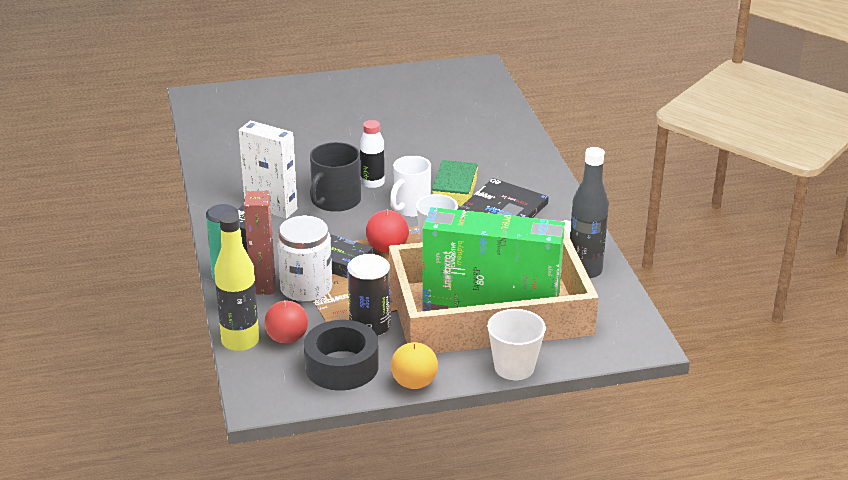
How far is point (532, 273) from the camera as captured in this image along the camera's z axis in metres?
2.152

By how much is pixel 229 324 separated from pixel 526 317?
0.461 m

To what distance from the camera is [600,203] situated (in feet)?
7.373

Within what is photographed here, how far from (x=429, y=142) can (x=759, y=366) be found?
1130 mm

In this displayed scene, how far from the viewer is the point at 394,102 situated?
2839 millimetres

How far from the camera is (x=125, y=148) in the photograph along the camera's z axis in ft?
13.691

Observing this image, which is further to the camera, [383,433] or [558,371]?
[383,433]

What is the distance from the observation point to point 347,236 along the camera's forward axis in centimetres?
242.7

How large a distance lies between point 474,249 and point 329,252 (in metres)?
0.250

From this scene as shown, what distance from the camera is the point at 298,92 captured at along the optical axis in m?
2.874

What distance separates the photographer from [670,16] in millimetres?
4973

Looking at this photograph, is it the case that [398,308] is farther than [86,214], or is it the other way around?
[86,214]

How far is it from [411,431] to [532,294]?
3.385ft

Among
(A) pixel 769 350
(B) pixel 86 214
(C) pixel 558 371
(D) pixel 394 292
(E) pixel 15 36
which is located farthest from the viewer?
(E) pixel 15 36

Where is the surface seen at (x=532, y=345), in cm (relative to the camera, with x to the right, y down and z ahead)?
(16.3, 15.8, 205.7)

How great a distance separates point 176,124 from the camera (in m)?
2.758

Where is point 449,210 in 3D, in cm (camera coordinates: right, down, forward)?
(4.1, -4.7, 218.7)
